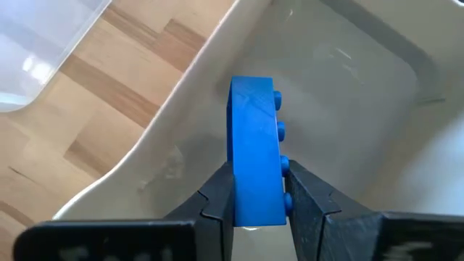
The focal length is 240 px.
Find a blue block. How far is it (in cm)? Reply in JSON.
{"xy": [255, 167], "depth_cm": 9.3}
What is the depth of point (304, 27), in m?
0.161
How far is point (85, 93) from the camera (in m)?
0.152
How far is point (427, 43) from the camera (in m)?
0.145
